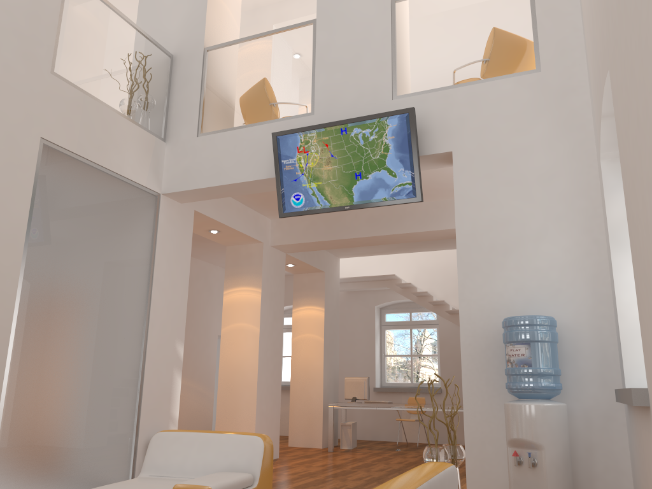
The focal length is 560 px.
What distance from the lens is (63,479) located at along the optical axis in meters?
4.70

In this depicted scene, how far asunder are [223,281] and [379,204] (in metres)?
7.40

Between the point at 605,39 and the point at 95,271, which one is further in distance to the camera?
the point at 95,271

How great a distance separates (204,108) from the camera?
20.4ft

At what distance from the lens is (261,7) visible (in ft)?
30.2

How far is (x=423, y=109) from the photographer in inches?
202

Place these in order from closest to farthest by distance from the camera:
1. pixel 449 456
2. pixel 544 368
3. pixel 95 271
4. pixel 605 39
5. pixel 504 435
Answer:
pixel 605 39 < pixel 544 368 < pixel 504 435 < pixel 449 456 < pixel 95 271

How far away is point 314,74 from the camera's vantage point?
5708mm

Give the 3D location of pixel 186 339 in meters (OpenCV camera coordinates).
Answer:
(-2.61, 1.76, 10.54)

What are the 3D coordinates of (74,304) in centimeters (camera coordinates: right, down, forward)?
(-221, 53, 496)

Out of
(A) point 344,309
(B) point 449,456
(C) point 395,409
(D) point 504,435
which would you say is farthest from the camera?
(A) point 344,309

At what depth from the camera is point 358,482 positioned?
602 cm

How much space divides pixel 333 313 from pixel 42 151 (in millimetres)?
6404

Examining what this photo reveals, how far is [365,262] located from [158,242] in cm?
646

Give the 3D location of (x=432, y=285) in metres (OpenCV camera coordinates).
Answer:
(2.12, 0.82, 11.24)

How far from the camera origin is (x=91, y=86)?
5360mm

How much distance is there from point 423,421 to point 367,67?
6.77m

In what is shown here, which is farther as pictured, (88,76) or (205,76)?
(205,76)

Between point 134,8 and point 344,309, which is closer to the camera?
point 134,8

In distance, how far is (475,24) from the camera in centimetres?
514

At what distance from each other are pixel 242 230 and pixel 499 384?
432cm

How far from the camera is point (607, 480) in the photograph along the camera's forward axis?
3899mm

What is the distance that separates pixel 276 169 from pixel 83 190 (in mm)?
1779
